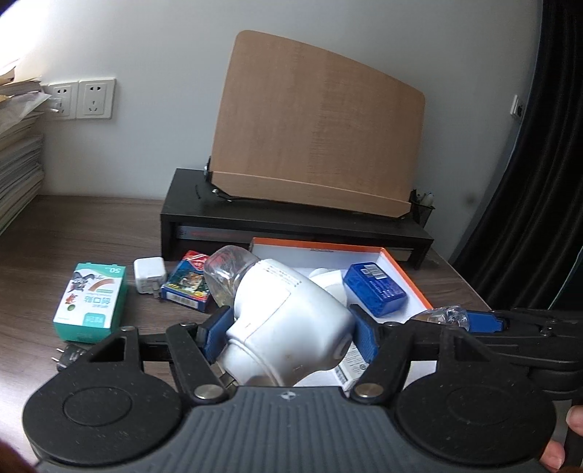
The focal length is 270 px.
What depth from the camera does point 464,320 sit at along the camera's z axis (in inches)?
6.95

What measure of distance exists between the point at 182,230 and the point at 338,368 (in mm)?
308

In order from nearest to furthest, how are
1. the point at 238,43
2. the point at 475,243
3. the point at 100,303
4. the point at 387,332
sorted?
the point at 387,332 → the point at 100,303 → the point at 238,43 → the point at 475,243

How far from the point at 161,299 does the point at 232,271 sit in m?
0.213

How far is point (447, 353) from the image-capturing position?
72mm

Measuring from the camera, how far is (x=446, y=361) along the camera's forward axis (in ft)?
0.218

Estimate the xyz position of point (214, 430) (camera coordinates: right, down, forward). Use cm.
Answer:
(-1.6, 3.8, 4.6)

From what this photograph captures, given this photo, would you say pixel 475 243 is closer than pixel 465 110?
No

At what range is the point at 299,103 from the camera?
0.392m

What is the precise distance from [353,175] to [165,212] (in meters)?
0.319

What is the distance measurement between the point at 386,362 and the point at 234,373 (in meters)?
0.065

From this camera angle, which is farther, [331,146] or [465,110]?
[465,110]

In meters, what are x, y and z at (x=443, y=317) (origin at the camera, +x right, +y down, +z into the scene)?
(0.114, 0.051, 0.175)

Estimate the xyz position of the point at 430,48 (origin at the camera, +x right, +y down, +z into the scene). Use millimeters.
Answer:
(343, -491, 464)

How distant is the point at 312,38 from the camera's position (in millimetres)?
419

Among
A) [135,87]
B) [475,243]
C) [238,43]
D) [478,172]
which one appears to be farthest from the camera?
[475,243]

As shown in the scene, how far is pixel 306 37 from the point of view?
417 millimetres

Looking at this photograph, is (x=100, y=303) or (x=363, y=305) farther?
(x=363, y=305)

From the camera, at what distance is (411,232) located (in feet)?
1.605

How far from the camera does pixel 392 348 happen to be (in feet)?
0.267

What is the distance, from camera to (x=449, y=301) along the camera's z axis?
459 mm

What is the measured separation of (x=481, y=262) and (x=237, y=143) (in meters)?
0.890

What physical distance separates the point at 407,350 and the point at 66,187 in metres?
0.660
